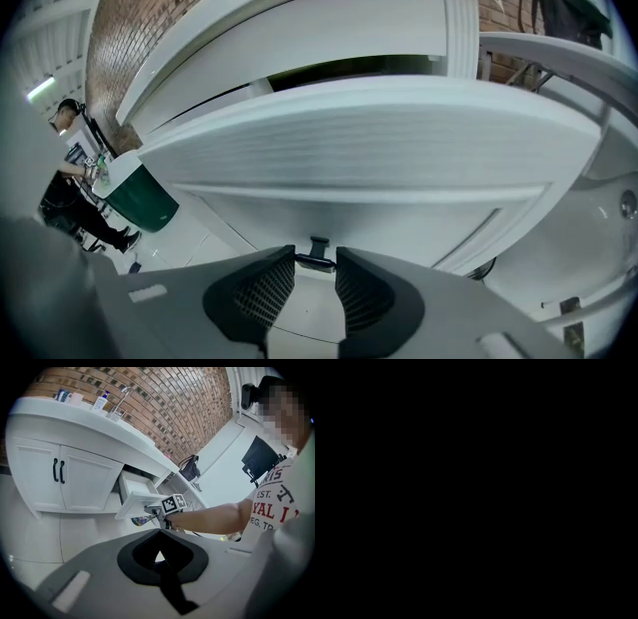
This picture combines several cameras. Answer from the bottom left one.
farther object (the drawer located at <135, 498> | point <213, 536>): Point <213, 536>.
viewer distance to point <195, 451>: 130.3 centimeters.
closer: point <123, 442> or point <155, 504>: Point <123, 442>.
